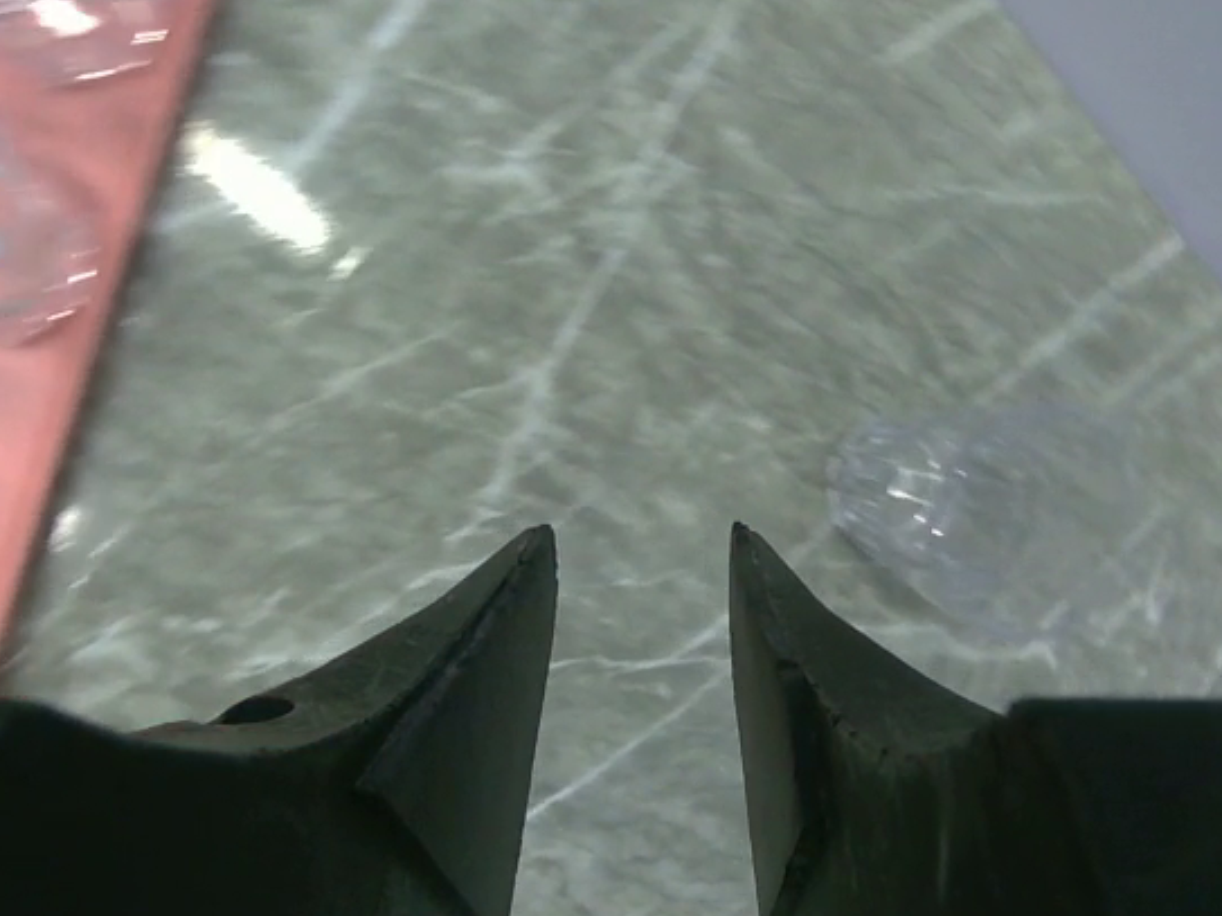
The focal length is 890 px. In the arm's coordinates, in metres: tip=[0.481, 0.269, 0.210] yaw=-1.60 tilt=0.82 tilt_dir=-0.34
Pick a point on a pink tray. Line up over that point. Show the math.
Pink tray: at (5, 408)
Spot straight below the gripper: (501, 438)
Error right in the image: about -0.157 m
Error up in the image: about 0.014 m
Image right, in the arm's axes = (cos(yaw), sin(yaw)) = (cos(-1.60), sin(-1.60)) = (-0.029, -1.000)
Image up, in the arm's axes = (-sin(yaw), cos(yaw)) = (1.000, -0.029)
Move = error right * image right + error up * image up = -0.157 * (-0.029, -1.000) + 0.014 * (1.000, -0.029) = (0.019, 0.157) m
Goal = tip + move = (0.481, 0.269) + (0.019, 0.157) = (0.500, 0.426) m
Length of the move = sqrt(0.019^2 + 0.157^2) = 0.158 m
Lined up already (within 0.02 m)? 0.158 >= 0.02, so no
